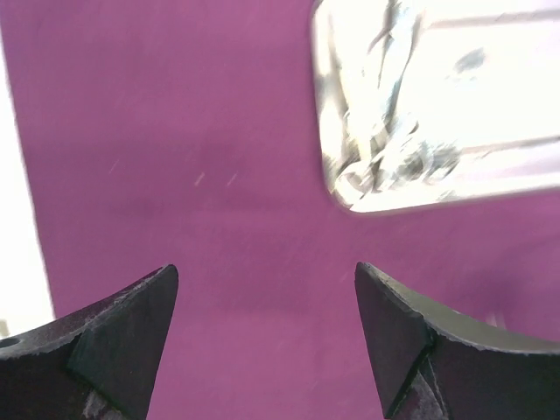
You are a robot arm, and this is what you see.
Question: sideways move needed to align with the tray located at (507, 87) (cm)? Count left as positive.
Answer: -17.6

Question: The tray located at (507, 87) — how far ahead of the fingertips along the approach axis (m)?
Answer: 0.156

